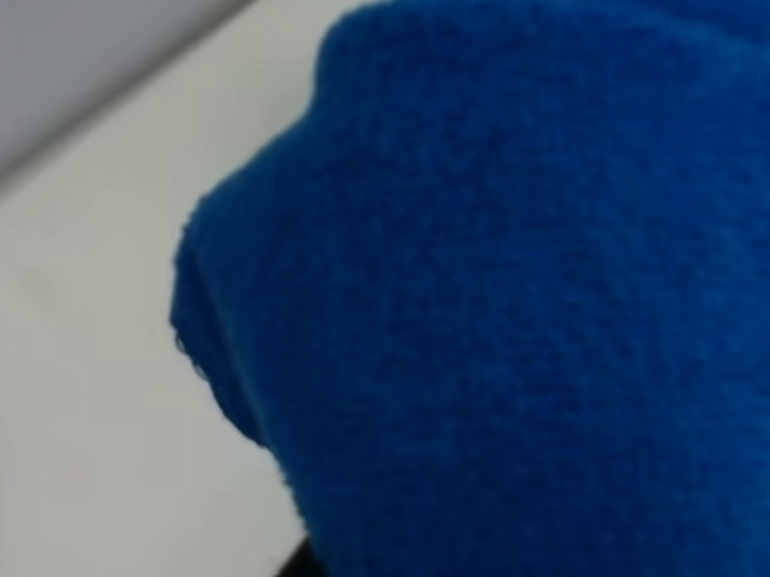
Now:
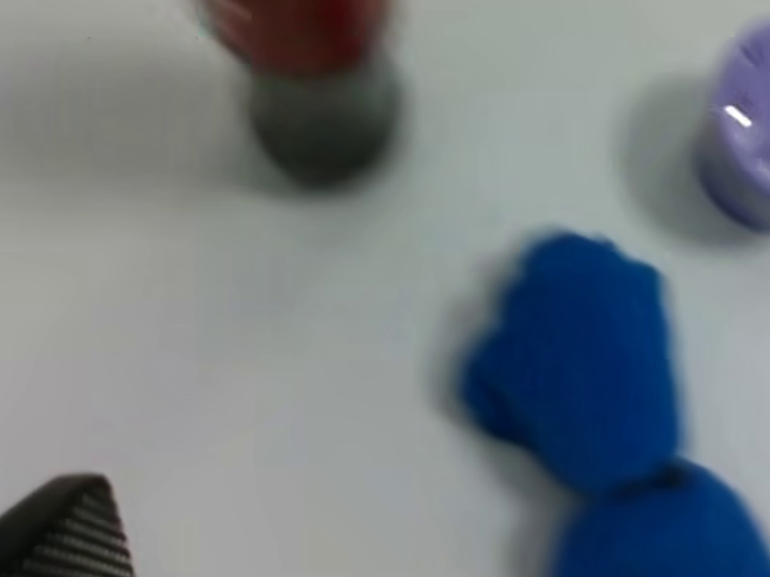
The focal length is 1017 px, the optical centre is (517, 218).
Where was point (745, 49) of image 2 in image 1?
out of view
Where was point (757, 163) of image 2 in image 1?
out of view
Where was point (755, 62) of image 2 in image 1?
out of view
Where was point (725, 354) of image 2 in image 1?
out of view
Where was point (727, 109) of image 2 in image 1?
out of view
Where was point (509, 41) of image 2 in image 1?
out of view
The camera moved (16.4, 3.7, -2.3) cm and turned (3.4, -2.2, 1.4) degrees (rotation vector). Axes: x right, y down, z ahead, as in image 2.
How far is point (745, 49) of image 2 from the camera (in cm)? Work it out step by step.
Same point in image 1: out of view, so can't triangulate
Estimated depth ≈ 38.9 cm
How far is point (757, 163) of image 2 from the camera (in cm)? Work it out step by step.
Same point in image 1: out of view, so can't triangulate
Estimated depth ≈ 37.9 cm
